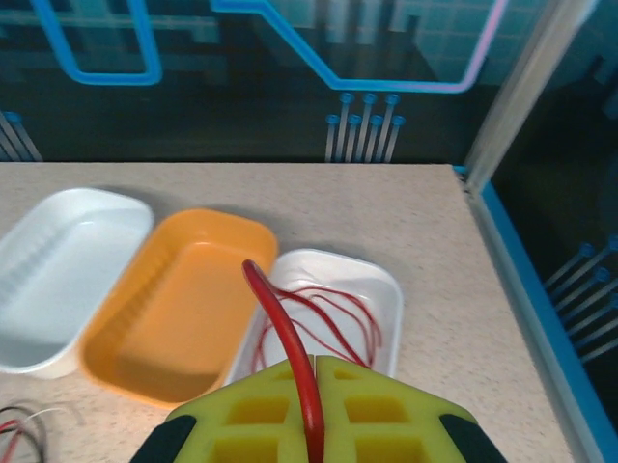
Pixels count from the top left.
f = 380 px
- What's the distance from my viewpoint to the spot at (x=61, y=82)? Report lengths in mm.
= 543
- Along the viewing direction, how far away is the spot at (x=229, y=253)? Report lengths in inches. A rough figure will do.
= 21
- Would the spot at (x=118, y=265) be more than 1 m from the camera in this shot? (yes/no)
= No
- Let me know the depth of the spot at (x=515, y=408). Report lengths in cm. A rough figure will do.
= 44
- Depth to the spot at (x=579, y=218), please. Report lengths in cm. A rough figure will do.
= 48
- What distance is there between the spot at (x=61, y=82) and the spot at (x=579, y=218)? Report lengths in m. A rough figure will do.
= 0.74
